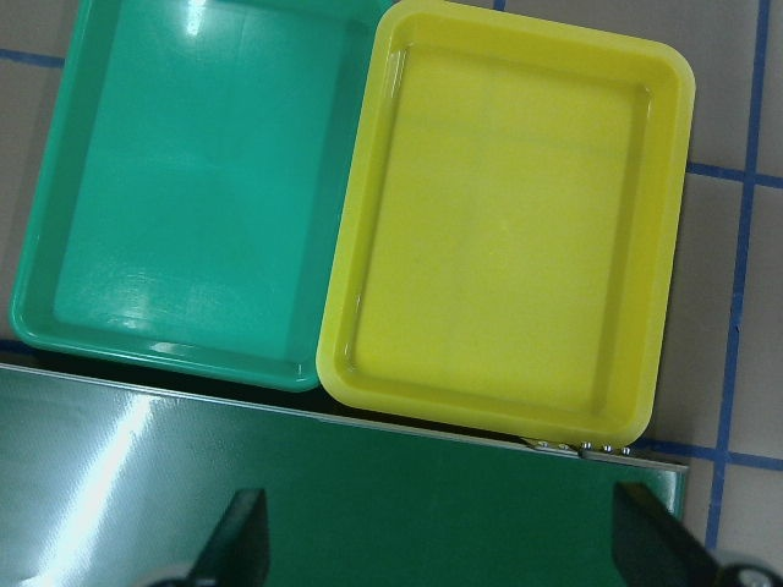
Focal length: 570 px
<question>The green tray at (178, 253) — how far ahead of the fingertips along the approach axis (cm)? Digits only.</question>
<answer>30.9</answer>
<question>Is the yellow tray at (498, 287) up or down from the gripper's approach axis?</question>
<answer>up</answer>
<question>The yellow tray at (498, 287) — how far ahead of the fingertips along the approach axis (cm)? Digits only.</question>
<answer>31.3</answer>
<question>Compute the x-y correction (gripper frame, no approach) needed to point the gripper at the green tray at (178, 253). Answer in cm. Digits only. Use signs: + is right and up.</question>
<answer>[-18.8, 5.6]</answer>
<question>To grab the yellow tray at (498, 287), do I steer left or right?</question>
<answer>right</answer>
